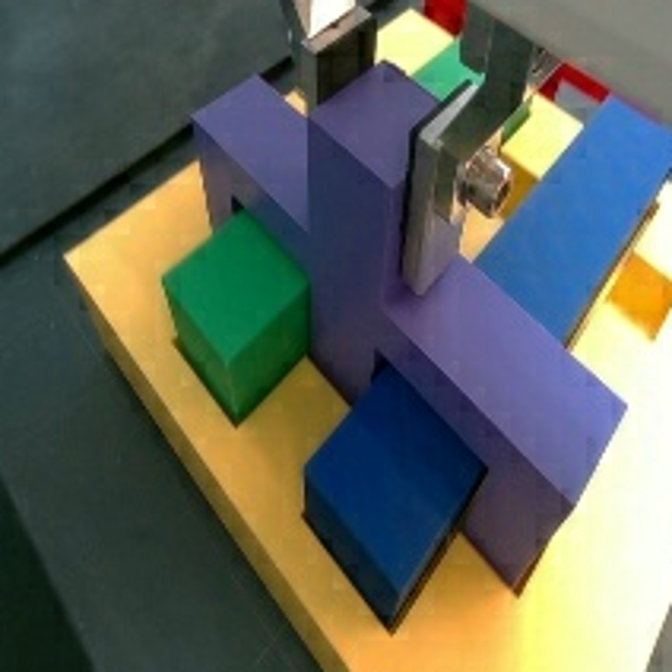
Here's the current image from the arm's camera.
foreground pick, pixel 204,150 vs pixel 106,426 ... pixel 204,150
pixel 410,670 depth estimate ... 14 cm
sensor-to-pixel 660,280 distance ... 22 cm
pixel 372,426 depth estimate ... 15 cm
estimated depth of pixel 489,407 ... 13 cm
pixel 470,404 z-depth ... 13 cm
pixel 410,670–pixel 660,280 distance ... 17 cm
